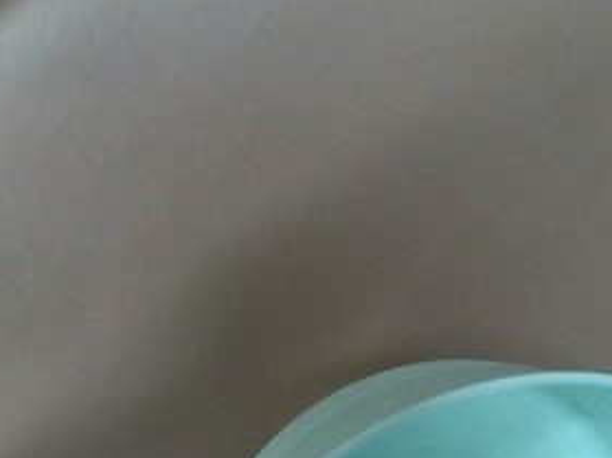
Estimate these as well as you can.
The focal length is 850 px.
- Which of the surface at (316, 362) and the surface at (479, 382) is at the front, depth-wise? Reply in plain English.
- The surface at (479, 382) is closest.
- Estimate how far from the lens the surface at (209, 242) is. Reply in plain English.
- Depth: 7.8 inches.
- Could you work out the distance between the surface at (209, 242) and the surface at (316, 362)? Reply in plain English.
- Best guess: 1.6 inches.
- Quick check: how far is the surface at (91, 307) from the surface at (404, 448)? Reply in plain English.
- It comes to 3.1 inches.
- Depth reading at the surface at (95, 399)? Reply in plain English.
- I'd say 7.9 inches.
